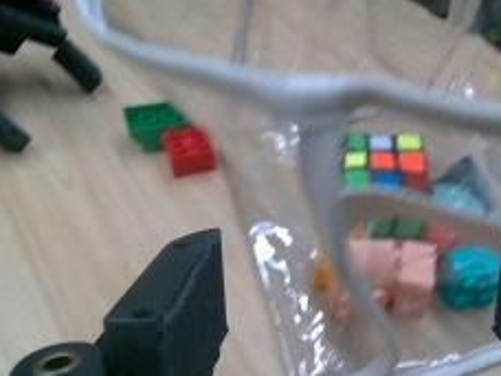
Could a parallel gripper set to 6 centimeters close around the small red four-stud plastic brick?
Yep.

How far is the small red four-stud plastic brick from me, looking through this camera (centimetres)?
34.2 centimeters, roughly.

